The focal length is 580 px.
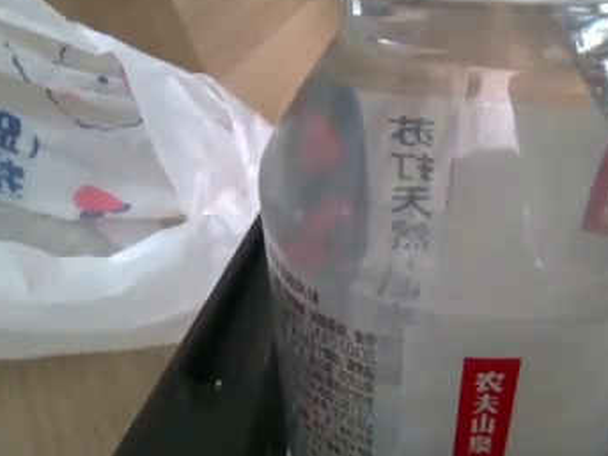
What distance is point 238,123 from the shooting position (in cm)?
36.9

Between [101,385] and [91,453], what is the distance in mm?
34

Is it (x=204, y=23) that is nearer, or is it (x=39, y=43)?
(x=39, y=43)

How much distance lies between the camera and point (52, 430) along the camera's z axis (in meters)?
0.263

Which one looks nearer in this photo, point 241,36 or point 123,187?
point 123,187

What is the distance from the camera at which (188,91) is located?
0.374m

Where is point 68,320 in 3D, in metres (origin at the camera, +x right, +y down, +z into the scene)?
(-0.081, 0.032, 0.213)

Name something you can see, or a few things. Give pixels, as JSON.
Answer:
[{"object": "bottle", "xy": [481, 254]}]

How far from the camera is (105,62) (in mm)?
364

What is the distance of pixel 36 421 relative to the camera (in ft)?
0.854

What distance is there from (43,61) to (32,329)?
0.629 ft

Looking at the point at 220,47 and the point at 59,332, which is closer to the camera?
the point at 59,332

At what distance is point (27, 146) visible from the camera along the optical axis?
34.0 cm

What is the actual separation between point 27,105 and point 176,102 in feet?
0.260

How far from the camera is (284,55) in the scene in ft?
1.833

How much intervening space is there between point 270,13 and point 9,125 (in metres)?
0.318

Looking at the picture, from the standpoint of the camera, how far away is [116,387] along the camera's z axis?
30.1 centimetres

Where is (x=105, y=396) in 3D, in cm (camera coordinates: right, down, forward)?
(-9.5, 8.2, 29.4)
